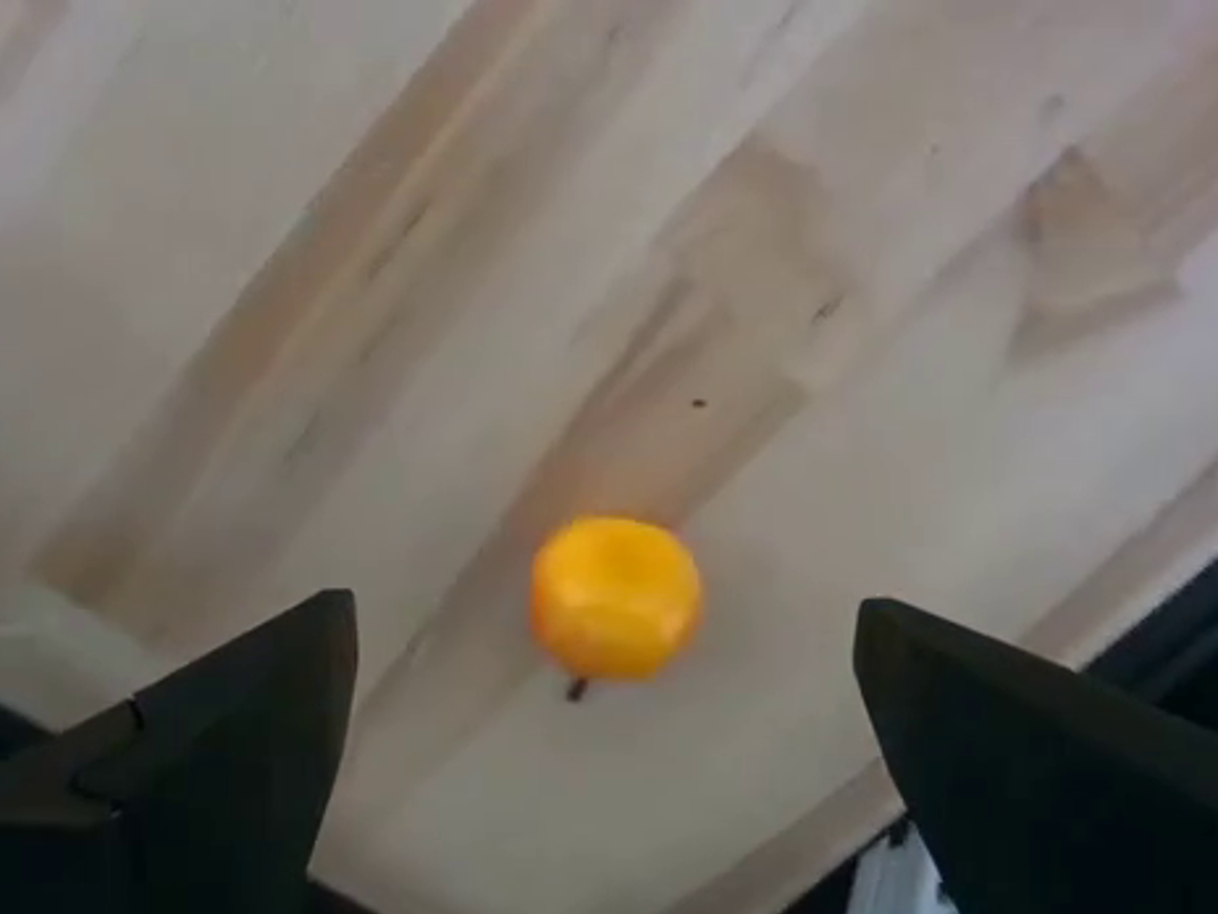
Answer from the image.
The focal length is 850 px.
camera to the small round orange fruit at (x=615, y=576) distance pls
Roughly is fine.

about 0.15 metres

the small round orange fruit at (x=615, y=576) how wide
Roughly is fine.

about 0.03 metres

